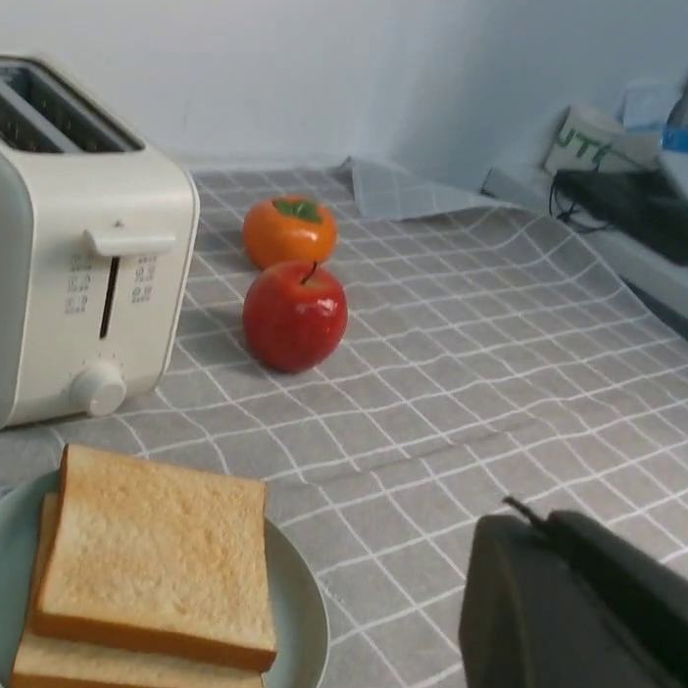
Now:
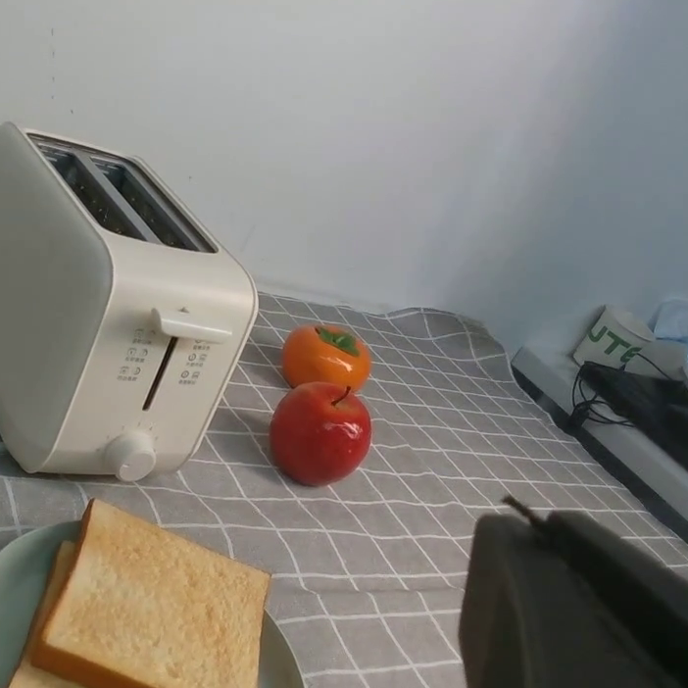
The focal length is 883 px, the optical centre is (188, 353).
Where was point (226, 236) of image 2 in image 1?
[156, 123]
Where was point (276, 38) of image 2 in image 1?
out of view
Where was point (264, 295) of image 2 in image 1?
[212, 175]
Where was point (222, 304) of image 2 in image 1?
[160, 207]
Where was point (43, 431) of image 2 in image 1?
[0, 385]
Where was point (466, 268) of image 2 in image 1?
[419, 98]
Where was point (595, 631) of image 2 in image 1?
on the gripper
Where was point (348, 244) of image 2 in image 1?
[292, 99]
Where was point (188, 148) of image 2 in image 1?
[100, 32]
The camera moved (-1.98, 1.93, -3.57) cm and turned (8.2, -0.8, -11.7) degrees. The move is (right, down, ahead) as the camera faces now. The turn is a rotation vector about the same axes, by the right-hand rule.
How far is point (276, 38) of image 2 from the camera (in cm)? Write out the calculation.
Same point in image 1: out of view, so can't triangulate
Estimated depth ≈ 81.3 cm
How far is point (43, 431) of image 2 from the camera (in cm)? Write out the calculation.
Same point in image 1: (0, 385)
Lens distortion: small
With the camera's turn undone = (0, 385) rotated by (-8.2, 0.8, 11.7) degrees = (-5, 474)
Parallax in x = -5 - 43 = -48 px
Pixels from centre = -5 - 188 = -193 px
Depth = (focal length * move right - pixels from centre * move ahead) / parallax = (883 * (-1.98) - (-193) * (-3.57)) / (-48) = (-1748.34 - 689.01) / (-48) = -2437.35 / (-48) = 50.8 cm
